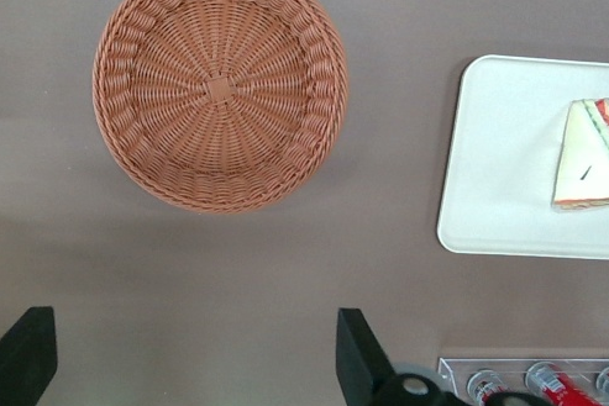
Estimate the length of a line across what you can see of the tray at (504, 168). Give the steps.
Actual size ≈ 26.9 cm
Edges: (531, 255), (539, 59)
Size in pixels = √((539 - 531)² + (255 - 59)²) = 196 px
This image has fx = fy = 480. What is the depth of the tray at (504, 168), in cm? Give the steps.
Distance from the camera = focal length × actual size / size in pixels = 480 × 26.9 / 196 = 65.9 cm
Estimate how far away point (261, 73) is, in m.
0.59
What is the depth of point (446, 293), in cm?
67.6
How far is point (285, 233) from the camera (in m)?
0.65
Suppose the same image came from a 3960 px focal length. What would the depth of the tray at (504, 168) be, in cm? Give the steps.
Distance from the camera = focal length × actual size / size in pixels = 3960 × 26.9 / 196 = 543.5 cm
